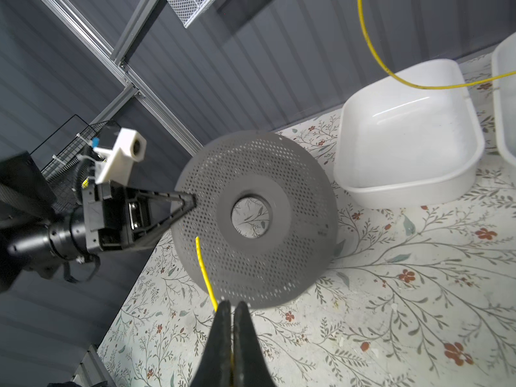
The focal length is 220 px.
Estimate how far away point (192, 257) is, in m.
0.25
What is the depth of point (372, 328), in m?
0.26
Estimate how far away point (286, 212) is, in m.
0.25
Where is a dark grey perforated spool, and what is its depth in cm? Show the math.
Location: (261, 270)
Opposite edges: (190, 212), (336, 228)
Apparent size = √((336 - 190)² + (228 - 212)²) = 147 px
Real size ≈ 16.9 cm
Distance = focal length · real size / apparent size = 220 · 16.9 / 147 = 25.3 cm
